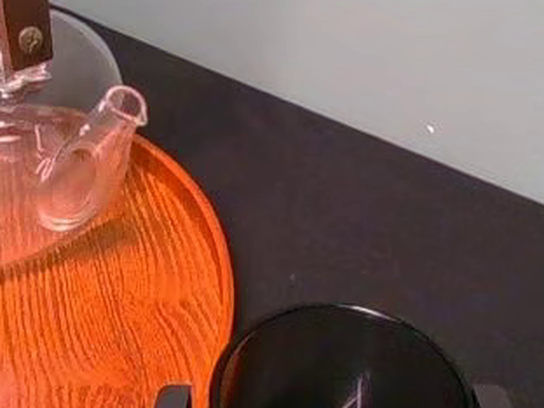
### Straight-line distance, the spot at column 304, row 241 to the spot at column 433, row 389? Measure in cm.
13.8 cm

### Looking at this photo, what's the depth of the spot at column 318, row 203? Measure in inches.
13.4 in

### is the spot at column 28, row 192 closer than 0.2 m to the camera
Nope

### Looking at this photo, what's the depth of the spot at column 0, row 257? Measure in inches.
10.3 in

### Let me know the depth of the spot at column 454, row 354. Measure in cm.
26.0 cm

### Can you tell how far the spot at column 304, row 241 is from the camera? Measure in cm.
31.4 cm

